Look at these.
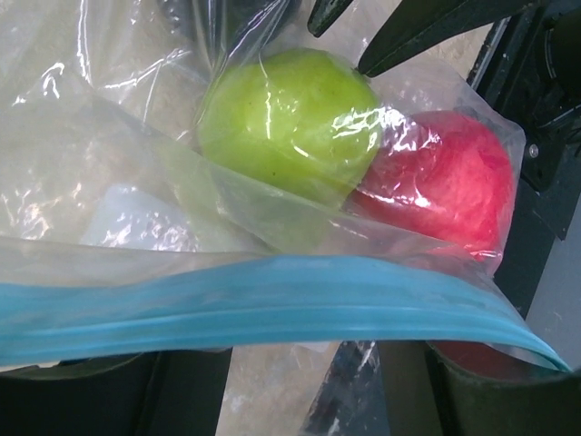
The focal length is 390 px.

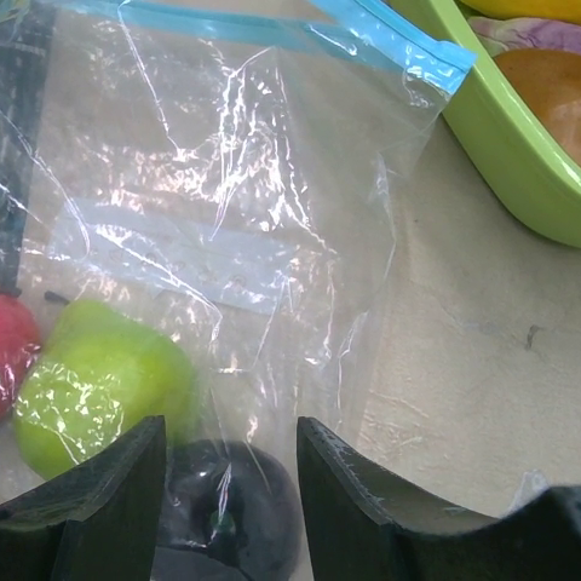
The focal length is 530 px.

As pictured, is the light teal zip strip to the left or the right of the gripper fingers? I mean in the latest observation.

right

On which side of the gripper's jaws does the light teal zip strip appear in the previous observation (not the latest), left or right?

left

